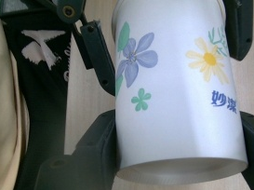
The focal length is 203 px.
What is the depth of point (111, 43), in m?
0.189
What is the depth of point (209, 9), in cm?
8.0
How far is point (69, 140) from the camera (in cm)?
17.7
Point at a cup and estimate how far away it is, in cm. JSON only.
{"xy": [174, 104], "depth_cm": 6.3}
